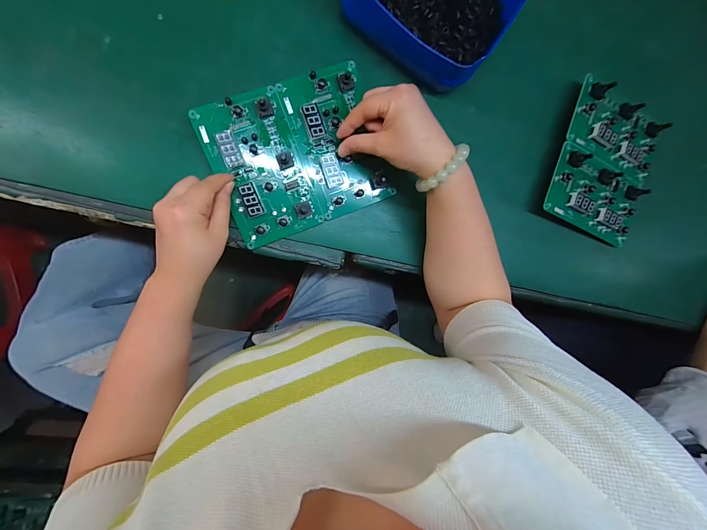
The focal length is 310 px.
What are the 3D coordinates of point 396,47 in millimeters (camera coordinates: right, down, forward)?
(52, -265, 374)

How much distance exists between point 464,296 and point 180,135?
0.389 meters

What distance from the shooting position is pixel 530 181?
16.88 inches

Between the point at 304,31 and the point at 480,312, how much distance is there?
0.406 m

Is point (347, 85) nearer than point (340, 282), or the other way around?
point (347, 85)

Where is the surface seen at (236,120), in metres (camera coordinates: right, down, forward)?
(-0.135, -0.167, 0.354)

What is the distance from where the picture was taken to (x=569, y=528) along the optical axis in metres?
0.138

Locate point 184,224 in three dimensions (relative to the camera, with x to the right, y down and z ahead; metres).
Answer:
(-0.164, -0.039, 0.297)

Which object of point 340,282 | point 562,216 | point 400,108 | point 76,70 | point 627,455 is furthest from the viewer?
point 340,282

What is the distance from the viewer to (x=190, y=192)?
30.8 cm

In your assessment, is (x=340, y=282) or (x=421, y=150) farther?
(x=340, y=282)

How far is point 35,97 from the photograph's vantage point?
0.342 metres

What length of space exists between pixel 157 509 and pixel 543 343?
0.302 m

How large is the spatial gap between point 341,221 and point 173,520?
315mm

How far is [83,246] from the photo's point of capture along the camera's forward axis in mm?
612

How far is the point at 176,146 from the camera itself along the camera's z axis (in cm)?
36.2

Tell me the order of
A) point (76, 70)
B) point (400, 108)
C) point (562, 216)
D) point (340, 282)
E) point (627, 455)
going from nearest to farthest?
point (627, 455) → point (400, 108) → point (76, 70) → point (562, 216) → point (340, 282)

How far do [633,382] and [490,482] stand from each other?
0.670 metres

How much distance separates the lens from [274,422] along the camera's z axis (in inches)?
8.43

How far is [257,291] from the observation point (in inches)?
40.71

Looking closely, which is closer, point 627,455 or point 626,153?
point 627,455

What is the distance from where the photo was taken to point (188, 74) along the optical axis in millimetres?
367

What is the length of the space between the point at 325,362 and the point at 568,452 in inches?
6.58
